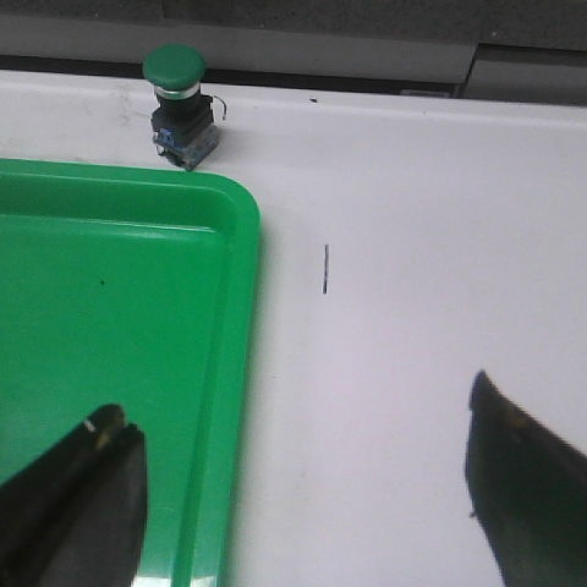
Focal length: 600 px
the green button near column 173, row 66 along-axis offset from fingertips - 11.5in
the green button near column 173, row 66 sideways distance from gripper - left 3.0in
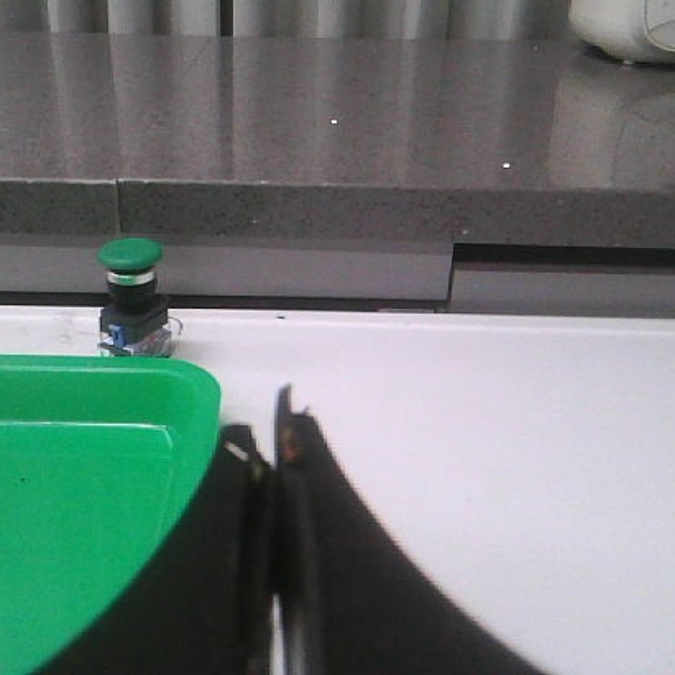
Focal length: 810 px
the green button near column 127, row 255 along-axis offset from fingertips - 13.1in
the green button near column 127, row 255 sideways distance from gripper - left 3.1in
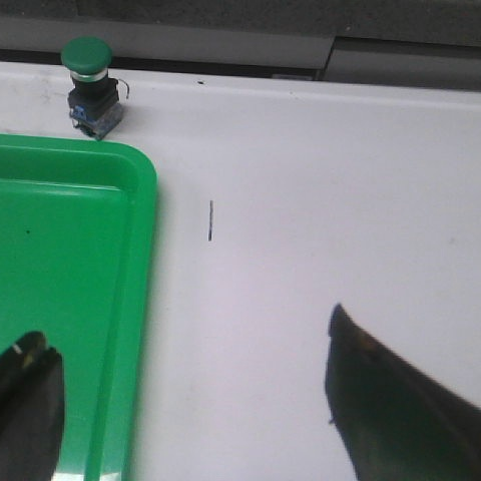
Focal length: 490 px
the green button near column 85, row 54 along-axis offset from fingertips - 11.5in
the green button near column 85, row 54 sideways distance from gripper - left 3.0in
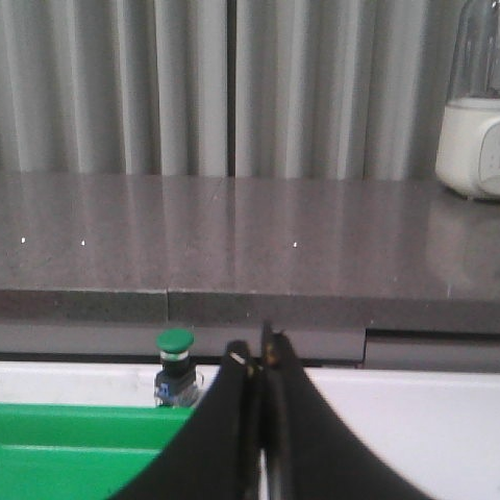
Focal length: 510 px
the green button near column 175, row 341 along-axis offset from fingertips - 13.2in
the green button near column 175, row 341 sideways distance from gripper - left 3.1in
